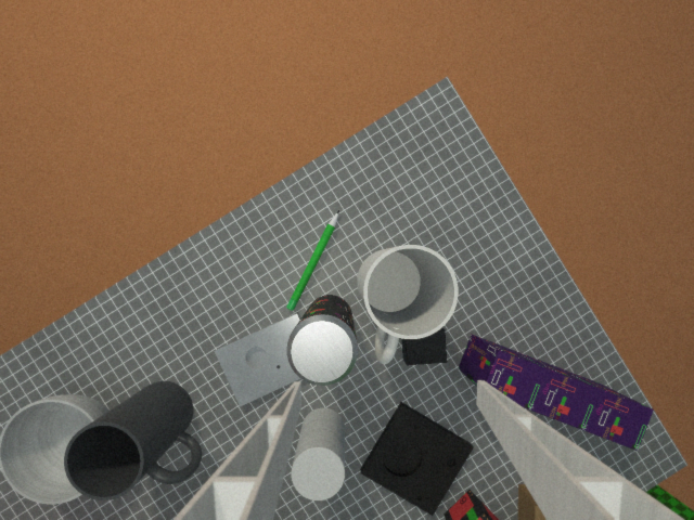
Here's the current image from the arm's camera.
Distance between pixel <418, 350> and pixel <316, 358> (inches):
6 in
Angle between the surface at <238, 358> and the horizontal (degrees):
0 degrees
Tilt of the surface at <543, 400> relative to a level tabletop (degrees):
0 degrees
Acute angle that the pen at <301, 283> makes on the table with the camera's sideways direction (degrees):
64 degrees
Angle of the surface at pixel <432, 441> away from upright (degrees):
90 degrees
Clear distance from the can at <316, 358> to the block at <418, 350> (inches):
2 in
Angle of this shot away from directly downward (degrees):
1 degree
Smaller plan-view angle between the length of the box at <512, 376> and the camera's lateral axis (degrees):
21 degrees
